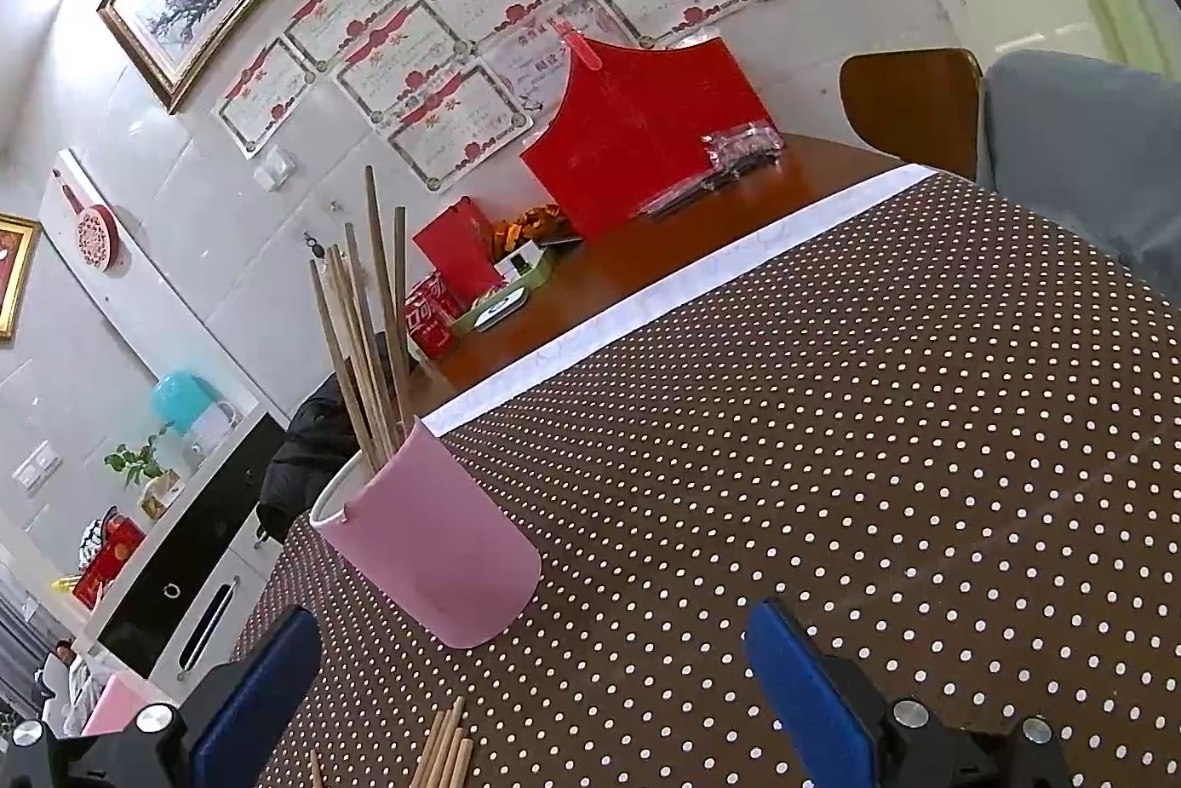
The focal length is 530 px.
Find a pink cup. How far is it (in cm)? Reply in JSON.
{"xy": [420, 526], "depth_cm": 24.7}
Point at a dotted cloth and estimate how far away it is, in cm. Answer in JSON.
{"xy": [936, 429], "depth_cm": 18.0}
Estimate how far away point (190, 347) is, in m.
1.368
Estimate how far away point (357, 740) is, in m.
0.276
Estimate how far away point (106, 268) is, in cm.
117.8
